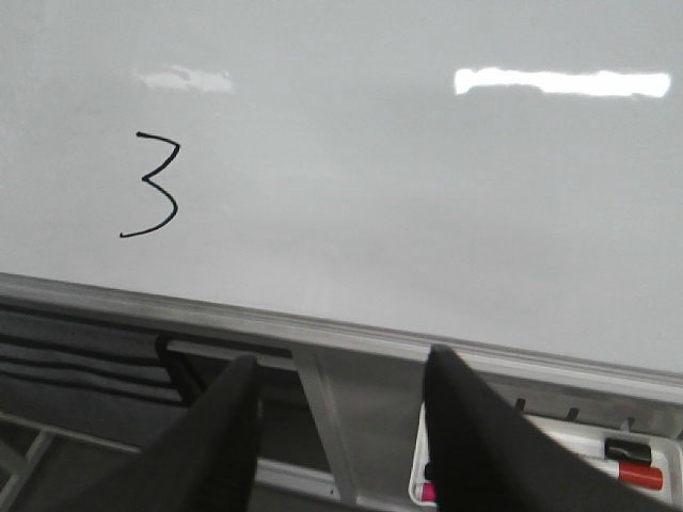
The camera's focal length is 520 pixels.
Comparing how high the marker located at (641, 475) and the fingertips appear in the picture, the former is lower.
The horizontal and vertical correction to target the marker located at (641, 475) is 23 cm right and 24 cm down.
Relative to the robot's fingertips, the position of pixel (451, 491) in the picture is lower.
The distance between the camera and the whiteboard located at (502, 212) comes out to 30 cm.
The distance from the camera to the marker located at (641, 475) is 40 cm.
